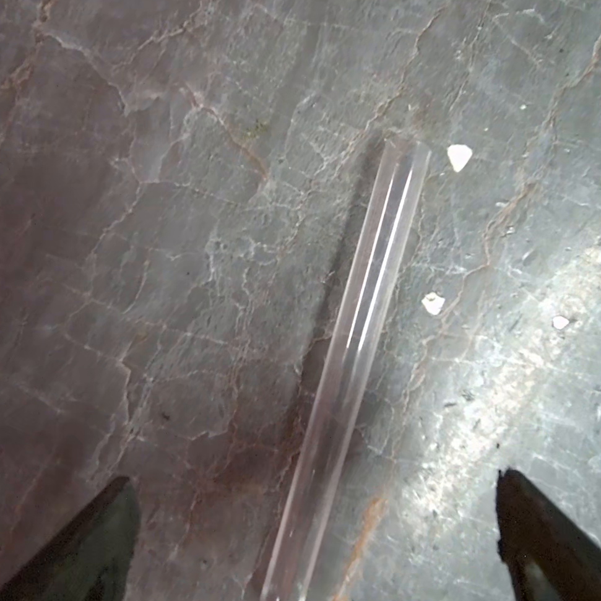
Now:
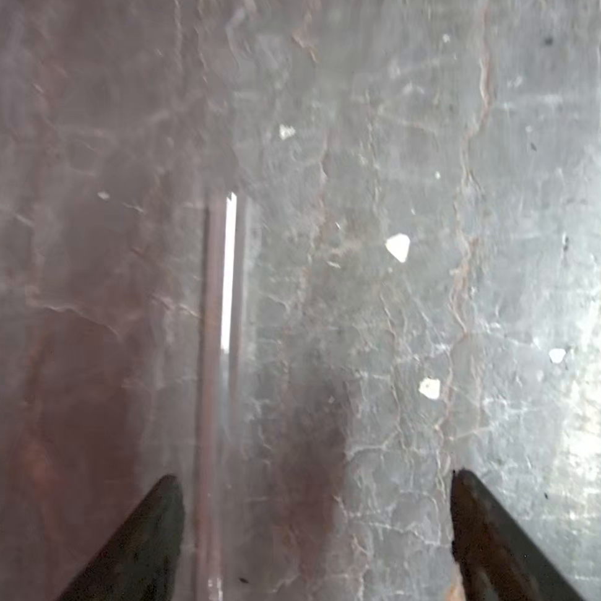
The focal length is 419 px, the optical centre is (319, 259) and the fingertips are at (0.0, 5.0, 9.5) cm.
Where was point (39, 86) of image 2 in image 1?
out of view
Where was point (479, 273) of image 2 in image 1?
[522, 216]
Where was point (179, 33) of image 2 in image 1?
out of view
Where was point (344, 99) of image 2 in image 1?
out of view
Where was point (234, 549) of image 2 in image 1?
[168, 381]
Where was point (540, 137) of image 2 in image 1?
out of view
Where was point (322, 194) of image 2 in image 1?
[406, 68]
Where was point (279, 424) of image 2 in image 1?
[267, 274]
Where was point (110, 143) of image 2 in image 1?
out of view
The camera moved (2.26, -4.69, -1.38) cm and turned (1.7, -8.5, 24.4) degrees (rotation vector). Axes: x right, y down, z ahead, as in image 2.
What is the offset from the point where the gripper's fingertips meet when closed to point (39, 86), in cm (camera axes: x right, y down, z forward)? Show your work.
Match in image 1: out of view, so can't triangulate
Depth ≈ 18.0 cm
Right of the camera ≈ -12.1 cm
Down from the camera ≈ -7.0 cm
From the fingertips = (right, down, depth) - fingertips = (-12.1, -7.0, 18.0) - (0.0, 5.0, 9.5) = (-12.1, -12.0, 8.5) cm
Is that point where the fingertips would close? no
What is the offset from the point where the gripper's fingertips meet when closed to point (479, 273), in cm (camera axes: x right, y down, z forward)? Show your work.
Match in image 1: (522, 216)
Lens distortion: small
Without the rotation = (522, 216) rotated by (-1.7, 8.5, -24.4) degrees = (564, 125)
Disparity in y = 125 - 273 = -148 px
Pixels from centre = 125 - 259 = -134 px
Depth = (focal length * move down - pixels from centre * move ahead) / disparity = (419 * (-4.69) - (-134) * (-1.38)) / (-148) = (-1965.11 - 184.92) / (-148) = -2150.03 / (-148) = 14.5 cm
Right of the camera = (x - centre x) * depth / focal length = (479 - 319) * 14.5 / 419 = 5.5 cm
Down from the camera = (y - centre y) * depth / focal length = (273 - 259) * 14.5 / 419 = 0.5 cm
From the fingertips = (right, down, depth) - fingertips = (5.5, 0.5, 14.5) - (0.0, 5.0, 9.5) = (5.5, -4.5, 5.0) cm
Is that point where the fingertips would close? no
